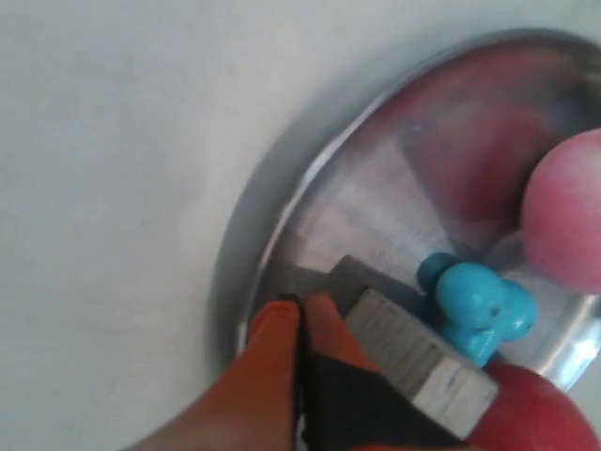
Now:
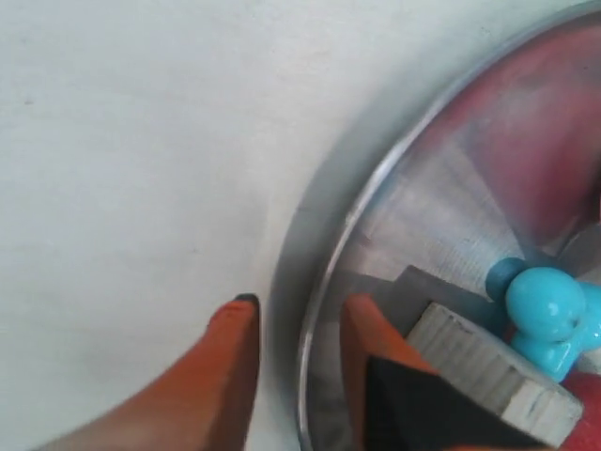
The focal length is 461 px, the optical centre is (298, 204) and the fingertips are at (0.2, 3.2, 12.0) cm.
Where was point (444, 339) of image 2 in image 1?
[377, 319]
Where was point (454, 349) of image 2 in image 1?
[386, 328]
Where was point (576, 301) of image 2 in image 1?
[498, 294]
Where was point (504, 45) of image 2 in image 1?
[430, 61]
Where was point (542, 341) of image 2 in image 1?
[466, 328]
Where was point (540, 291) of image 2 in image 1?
[467, 285]
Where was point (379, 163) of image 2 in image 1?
[315, 156]
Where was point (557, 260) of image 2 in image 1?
[483, 258]
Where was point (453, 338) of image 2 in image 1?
[385, 318]
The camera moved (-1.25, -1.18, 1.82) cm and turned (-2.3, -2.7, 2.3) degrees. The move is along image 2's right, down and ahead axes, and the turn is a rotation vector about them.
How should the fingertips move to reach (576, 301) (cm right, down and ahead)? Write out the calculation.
In image 1: (498, 294)
Lens distortion: small
With the camera's turn undone = (498, 294) rotated by (2.3, 2.7, -2.3) degrees = (526, 268)
Parallax in x = 526 - 576 = -50 px
Pixels from centre = 526 - 298 = 228 px
Depth = (focal length × move right - pixels from centre × move ahead) / parallax = (461 × (-1.25) - 228 × 1.82) / (-50) = (-576.25 - 414.96) / (-50) = -991.21 / (-50) = 19.8 cm
Right of the camera ≈ 11.8 cm
Down from the camera ≈ 4.1 cm
From the fingertips = (right, down, depth) - fingertips = (11.8, 4.1, 19.8) - (0.2, 3.2, 12.0) = (11.6, 0.9, 7.8) cm
Between the fingers? no
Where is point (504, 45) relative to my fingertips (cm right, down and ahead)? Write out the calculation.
In image 1: (430, 61)
Lens distortion: small
With the camera's turn undone = (430, 61) rotated by (2.3, 2.7, -2.3) degrees = (449, 32)
Parallax in x = 449 - 504 = -55 px
Pixels from centre = 449 - 298 = 151 px
Depth = (focal length × move right - pixels from centre × move ahead) / parallax = (461 × (-1.25) - 151 × 1.82) / (-55) = (-576.25 - 274.82) / (-55) = -851.07 / (-55) = 15.5 cm
Right of the camera = (x - centre x) × depth / focal length = (504 - 298) × 15.5 / 461 = 6.9 cm
Down from the camera = (y - centre y) × depth / focal length = (45 - 204) × 15.5 / 461 = -5.3 cm
From the fingertips = (right, down, depth) - fingertips = (6.9, -5.3, 15.5) - (0.2, 3.2, 12.0) = (6.7, -8.5, 3.5) cm
Between the fingers? no
